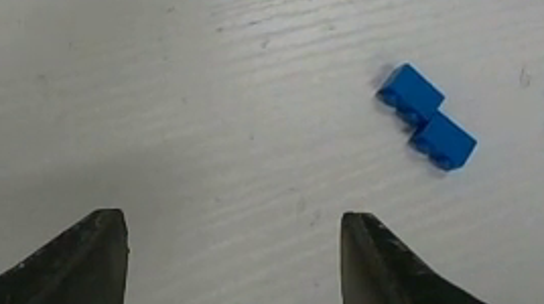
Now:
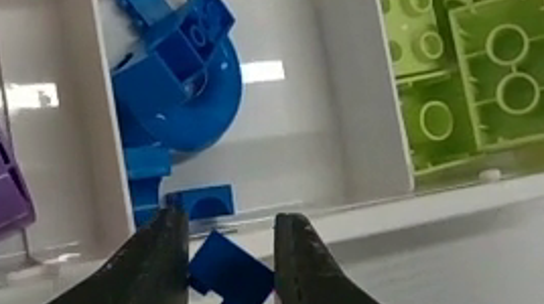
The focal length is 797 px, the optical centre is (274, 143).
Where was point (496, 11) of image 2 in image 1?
out of view
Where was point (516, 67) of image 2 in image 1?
out of view
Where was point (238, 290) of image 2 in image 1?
moved
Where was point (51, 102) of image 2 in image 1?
out of view
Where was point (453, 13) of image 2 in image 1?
out of view
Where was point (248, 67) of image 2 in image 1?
out of view
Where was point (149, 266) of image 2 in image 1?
on the gripper
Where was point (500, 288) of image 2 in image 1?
out of view
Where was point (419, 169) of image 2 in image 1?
out of view
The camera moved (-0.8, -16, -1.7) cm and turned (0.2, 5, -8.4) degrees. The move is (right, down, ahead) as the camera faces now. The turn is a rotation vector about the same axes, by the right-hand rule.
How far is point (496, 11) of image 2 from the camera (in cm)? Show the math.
Same point in image 1: out of view, so can't triangulate
Depth ≈ 25.3 cm
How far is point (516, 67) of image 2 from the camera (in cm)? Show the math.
Same point in image 1: out of view, so can't triangulate
Depth ≈ 24.9 cm
